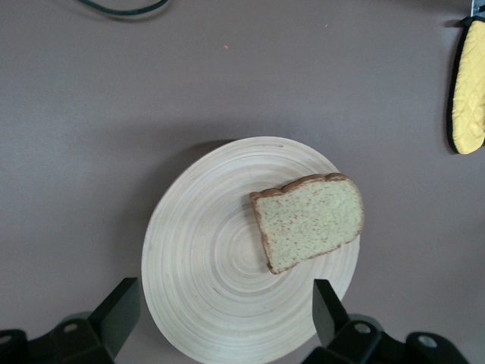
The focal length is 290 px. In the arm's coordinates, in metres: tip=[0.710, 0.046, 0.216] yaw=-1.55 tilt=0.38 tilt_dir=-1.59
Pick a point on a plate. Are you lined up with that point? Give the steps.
Plate: pixel (216, 301)
Going straight down, the gripper lands at: (176, 225)
Offset right in the picture: about 0.051 m
Offset up in the picture: about -0.111 m
Picture right, in the arm's axes = (cos(yaw), sin(yaw)) = (cos(-1.55), sin(-1.55)) = (0.021, -1.000)
Picture up, in the arm's axes = (-sin(yaw), cos(yaw)) = (1.000, 0.021)
Move = offset right * picture right + offset up * picture up = 0.051 * (0.021, -1.000) + (-0.111) * (1.000, 0.021) = (-0.110, -0.053) m
New position = tip + move = (0.710, 0.046) + (-0.110, -0.053) = (0.600, -0.007) m
Length of the move = sqrt((-0.110)^2 + (-0.053)^2) = 0.122 m
Lined up (within 0.02 m)? 0.122 >= 0.02, so no
